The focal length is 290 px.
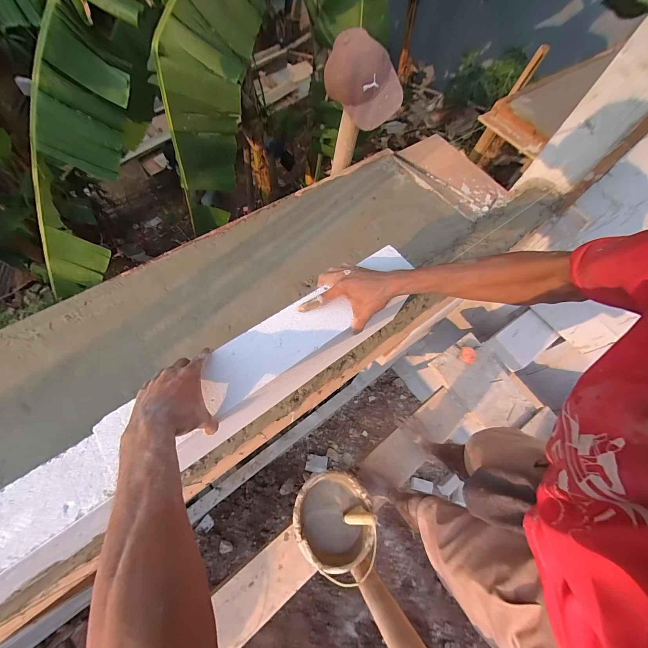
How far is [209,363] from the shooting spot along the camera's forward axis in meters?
0.468

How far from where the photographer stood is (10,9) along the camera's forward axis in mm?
1056

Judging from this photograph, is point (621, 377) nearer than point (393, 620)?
Yes

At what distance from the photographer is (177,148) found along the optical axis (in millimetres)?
1388

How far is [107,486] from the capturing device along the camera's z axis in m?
0.409

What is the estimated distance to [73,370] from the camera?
2.289ft

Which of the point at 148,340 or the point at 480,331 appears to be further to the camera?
the point at 480,331

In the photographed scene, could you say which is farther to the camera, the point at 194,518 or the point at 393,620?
the point at 194,518

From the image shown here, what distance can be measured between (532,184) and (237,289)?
1.257 m

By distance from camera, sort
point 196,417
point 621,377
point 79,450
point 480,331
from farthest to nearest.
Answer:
point 480,331, point 79,450, point 196,417, point 621,377

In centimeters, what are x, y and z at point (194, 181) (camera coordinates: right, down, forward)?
(-69.9, -76.7, 155.9)

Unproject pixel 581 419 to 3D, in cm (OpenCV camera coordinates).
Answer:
(21.9, 8.2, 24.6)

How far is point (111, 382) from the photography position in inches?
26.99

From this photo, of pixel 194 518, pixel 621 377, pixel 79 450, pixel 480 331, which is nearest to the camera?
pixel 621 377

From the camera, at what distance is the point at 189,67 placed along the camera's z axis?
1.078 meters

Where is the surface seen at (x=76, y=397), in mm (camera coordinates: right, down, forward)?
(-573, 171, 668)

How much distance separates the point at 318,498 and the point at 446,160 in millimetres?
1522

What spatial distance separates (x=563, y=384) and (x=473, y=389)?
72.9cm

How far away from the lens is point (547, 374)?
1750 millimetres

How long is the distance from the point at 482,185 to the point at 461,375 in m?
0.872

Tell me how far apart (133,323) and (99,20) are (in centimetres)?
147.0

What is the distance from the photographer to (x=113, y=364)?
0.706m

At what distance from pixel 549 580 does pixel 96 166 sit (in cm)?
183.2
